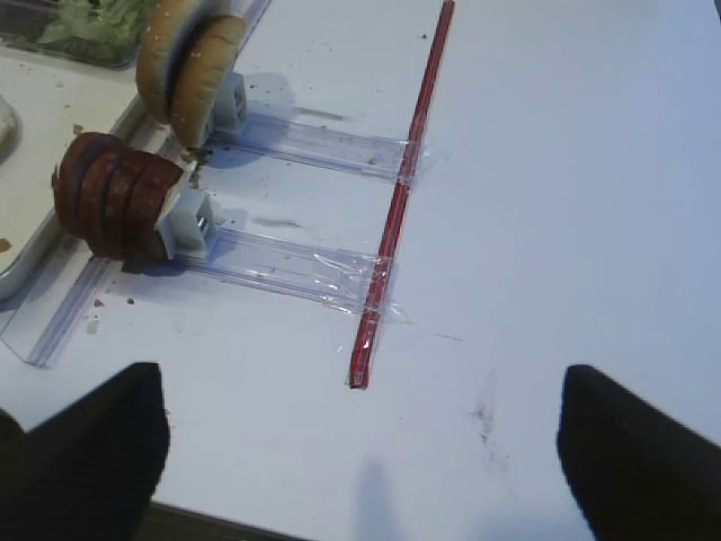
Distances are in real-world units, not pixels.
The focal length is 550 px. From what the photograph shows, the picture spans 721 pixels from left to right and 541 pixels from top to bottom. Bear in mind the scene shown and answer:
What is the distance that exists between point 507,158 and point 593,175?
2.48 inches

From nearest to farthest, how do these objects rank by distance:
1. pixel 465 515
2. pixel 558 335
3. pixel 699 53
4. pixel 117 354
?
pixel 465 515, pixel 117 354, pixel 558 335, pixel 699 53

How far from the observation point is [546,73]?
474 mm

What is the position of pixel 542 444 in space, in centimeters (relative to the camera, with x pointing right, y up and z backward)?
(9.3, -9.9, -28.8)

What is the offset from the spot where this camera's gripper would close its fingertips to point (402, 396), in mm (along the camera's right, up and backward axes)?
(21, -44, -179)

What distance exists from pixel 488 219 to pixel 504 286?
0.178ft

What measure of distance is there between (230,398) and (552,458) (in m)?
0.170

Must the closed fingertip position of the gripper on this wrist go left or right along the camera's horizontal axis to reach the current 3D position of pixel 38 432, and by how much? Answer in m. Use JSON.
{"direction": "left", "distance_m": 0.051}

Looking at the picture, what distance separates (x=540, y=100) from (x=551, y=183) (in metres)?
0.092

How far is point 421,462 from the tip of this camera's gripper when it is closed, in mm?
177

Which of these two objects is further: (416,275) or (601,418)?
(416,275)

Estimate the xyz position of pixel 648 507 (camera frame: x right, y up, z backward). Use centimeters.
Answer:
(4.4, -4.0, -8.6)

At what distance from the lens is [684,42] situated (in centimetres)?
51.8

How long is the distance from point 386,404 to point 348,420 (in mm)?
22

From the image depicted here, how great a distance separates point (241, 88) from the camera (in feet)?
1.258

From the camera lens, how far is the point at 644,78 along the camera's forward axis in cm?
48.0

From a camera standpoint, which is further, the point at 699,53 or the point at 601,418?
the point at 699,53

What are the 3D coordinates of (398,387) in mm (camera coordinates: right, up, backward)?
(19, -73, -301)

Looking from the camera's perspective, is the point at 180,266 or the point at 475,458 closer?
the point at 475,458

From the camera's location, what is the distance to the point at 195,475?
267 mm

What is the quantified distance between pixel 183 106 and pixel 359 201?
12.6 centimetres

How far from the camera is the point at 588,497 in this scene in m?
0.106

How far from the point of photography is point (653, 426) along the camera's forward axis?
3.53 inches

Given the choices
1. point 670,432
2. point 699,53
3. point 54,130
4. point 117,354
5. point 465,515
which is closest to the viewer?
point 670,432

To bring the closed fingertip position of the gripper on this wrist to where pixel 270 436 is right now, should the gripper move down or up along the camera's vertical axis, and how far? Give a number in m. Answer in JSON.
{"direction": "down", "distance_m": 0.060}

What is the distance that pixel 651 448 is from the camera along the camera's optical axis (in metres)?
0.085

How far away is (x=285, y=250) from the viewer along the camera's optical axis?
348mm
